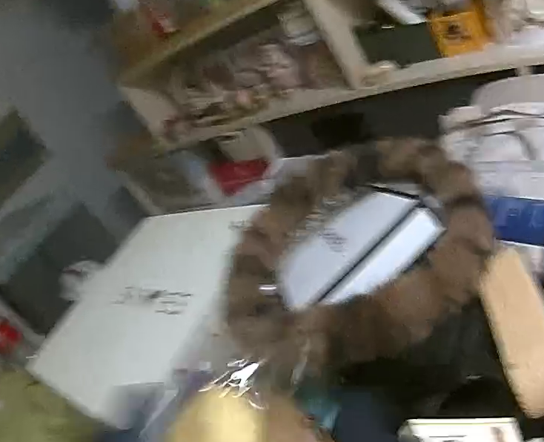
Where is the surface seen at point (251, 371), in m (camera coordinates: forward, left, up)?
(0.211, 0.009, -0.072)

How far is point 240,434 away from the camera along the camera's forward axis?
0.19 m

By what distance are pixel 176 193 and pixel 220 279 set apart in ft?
3.97

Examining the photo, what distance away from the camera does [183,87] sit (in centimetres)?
130.2

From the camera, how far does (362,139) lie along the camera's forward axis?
1.07 metres

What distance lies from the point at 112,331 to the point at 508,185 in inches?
19.40

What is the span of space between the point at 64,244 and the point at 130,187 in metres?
0.47

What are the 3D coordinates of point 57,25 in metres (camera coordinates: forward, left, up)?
(1.926, 1.020, 0.987)

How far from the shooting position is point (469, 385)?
0.17 m

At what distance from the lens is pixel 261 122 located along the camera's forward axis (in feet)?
3.88

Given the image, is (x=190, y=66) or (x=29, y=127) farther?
(x=29, y=127)

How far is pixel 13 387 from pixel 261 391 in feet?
3.66

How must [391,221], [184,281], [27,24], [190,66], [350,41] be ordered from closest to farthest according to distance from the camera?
[391,221]
[184,281]
[350,41]
[190,66]
[27,24]

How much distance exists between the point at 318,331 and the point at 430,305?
0.05 meters

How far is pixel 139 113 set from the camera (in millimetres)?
1325

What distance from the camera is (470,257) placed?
0.21 meters

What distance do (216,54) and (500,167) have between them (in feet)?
2.96

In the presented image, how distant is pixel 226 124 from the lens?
4.034ft

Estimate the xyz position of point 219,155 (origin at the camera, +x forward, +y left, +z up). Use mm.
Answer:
(1361, 154, 197)

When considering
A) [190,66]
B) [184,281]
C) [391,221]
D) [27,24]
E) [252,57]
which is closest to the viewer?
[391,221]

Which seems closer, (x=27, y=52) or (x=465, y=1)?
(x=465, y=1)

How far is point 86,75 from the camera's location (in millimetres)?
2064

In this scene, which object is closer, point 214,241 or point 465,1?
point 214,241
